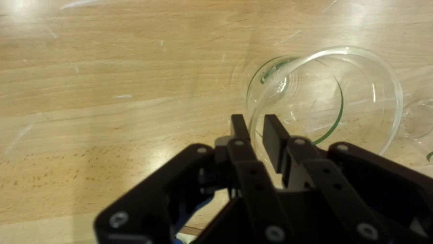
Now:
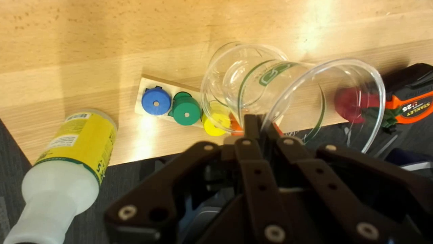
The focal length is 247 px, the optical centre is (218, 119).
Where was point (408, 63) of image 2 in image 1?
out of view
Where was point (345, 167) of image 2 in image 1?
on the gripper
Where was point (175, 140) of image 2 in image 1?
out of view
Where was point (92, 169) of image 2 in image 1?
out of view
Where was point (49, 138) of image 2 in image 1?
out of view
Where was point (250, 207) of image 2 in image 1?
on the gripper
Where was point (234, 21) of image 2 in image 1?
hidden
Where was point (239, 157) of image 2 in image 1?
on the gripper
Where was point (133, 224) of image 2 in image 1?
on the gripper
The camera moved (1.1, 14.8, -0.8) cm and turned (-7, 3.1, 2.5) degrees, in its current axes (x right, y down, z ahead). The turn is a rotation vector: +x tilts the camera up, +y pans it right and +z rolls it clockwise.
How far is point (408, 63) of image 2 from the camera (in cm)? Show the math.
In image 1: out of view, so can't triangulate
Depth ~ 37.7 cm
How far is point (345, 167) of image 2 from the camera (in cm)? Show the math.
In image 1: it moves with the camera, so can't triangulate
Depth ~ 11.8 cm
